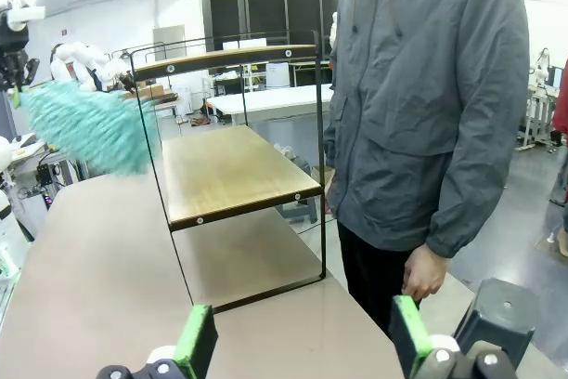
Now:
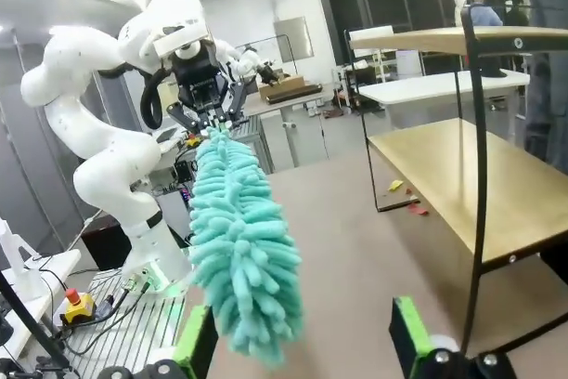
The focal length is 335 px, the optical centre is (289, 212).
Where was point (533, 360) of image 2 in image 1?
[263, 316]
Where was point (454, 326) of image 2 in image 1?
[202, 288]
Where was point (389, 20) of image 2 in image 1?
[265, 33]
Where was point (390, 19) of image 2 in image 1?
[267, 32]
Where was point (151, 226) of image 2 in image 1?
[2, 218]
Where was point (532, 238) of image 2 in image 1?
[223, 208]
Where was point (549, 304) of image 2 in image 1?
[293, 274]
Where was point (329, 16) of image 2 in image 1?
[208, 26]
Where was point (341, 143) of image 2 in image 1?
hidden
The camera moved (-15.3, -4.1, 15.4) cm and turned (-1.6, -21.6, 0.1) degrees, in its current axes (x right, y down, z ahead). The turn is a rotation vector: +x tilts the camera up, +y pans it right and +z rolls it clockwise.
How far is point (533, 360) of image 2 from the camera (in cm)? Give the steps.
Match in image 1: (263, 316)
Lens distortion: too large to triangulate
Estimated depth: about 29.5 cm
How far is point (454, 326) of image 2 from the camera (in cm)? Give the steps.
Match in image 1: (202, 288)
Lens distortion: too large to triangulate
Estimated depth: about 38.5 cm
